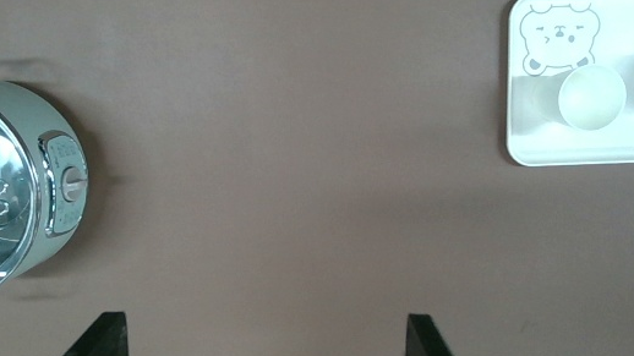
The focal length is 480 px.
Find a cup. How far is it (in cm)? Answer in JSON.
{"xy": [584, 99], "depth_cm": 53.0}
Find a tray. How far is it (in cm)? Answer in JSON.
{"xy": [628, 29], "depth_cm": 60.5}
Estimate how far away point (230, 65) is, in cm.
61.1
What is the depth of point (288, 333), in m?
0.658
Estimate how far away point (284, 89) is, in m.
0.615
